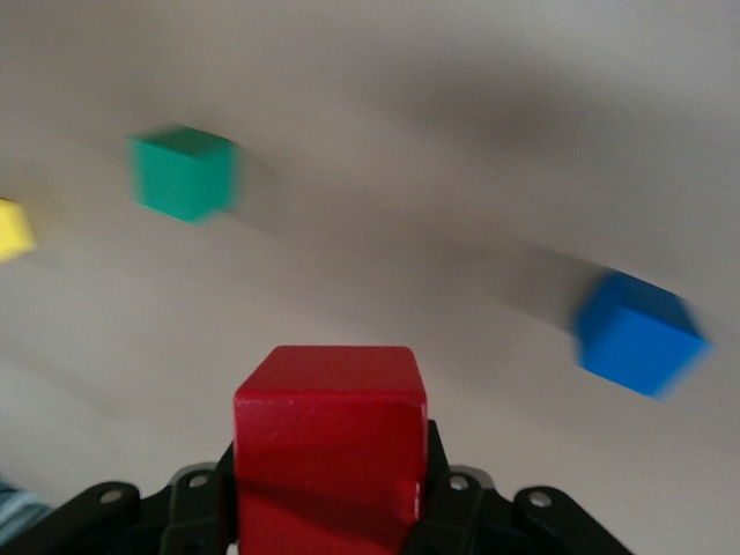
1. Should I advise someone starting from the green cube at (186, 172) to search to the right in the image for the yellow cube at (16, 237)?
No.
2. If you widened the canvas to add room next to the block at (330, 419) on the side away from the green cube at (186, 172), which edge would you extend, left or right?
Right.
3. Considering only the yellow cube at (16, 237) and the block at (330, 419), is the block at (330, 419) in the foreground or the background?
The foreground.
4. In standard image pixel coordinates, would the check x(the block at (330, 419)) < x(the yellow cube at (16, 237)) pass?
No.
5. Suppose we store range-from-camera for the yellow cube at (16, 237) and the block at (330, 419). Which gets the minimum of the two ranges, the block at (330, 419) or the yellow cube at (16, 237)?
The block.
